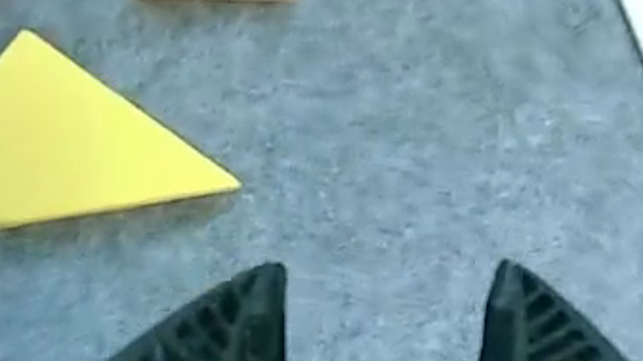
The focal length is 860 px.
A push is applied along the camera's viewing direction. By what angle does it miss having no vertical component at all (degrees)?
75 deg
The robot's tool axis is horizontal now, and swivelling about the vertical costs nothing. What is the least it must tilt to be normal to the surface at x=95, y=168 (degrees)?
89 deg
